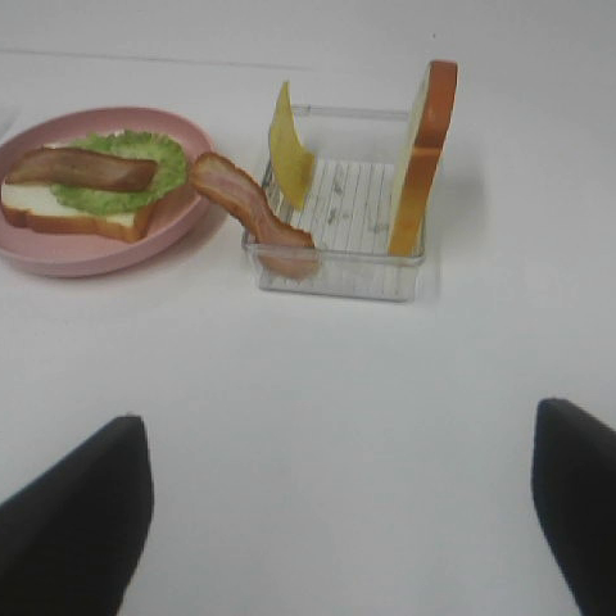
Measured sideways from the fingers, the position of the slice at <430, 114> is 7 centimeters right.
In the pointing direction, the distance still to close between the jaws and the slice at <430, 114> is 35 centimeters.
